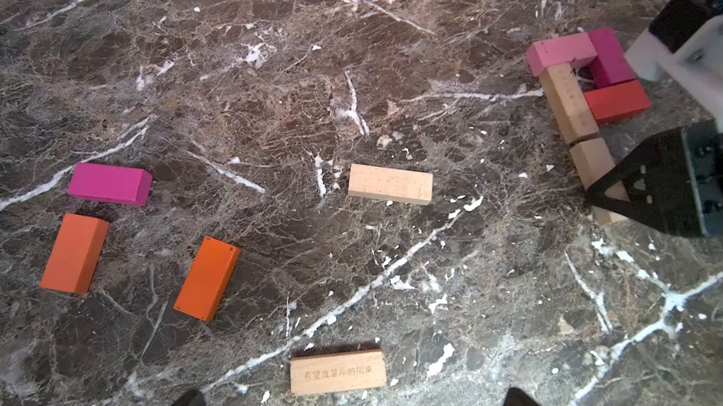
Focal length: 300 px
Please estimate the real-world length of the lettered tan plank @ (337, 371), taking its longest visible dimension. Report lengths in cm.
7.5 centimeters
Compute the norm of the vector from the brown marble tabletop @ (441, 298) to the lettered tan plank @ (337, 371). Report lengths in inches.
4.2 inches
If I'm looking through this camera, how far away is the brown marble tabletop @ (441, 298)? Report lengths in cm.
26.6 centimeters
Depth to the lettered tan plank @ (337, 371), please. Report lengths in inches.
9.4 inches
